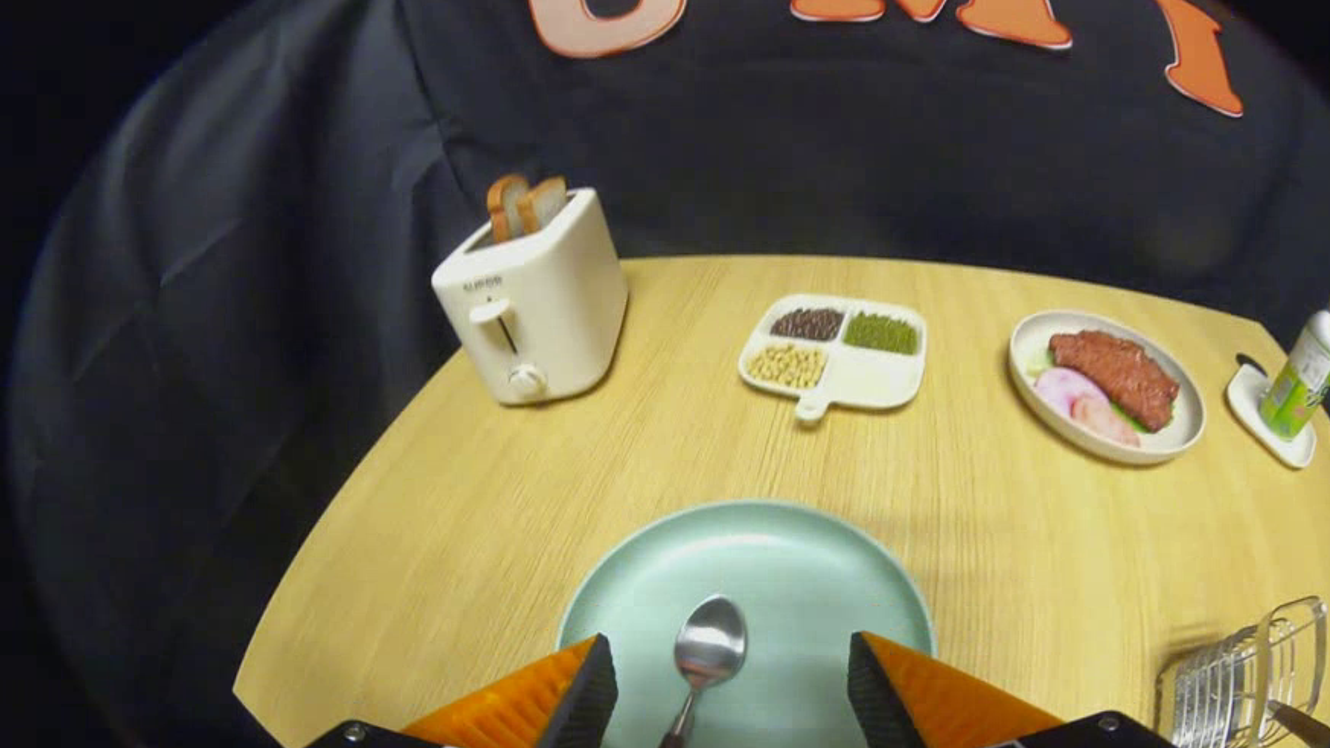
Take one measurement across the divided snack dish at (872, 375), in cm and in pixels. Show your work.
Real span ≈ 17.8 cm
Opposite edges: (739, 358), (925, 358)
Span in the image = 925 - 739 = 186 px
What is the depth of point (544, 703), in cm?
10.0
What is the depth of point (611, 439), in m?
0.432
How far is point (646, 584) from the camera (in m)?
0.304
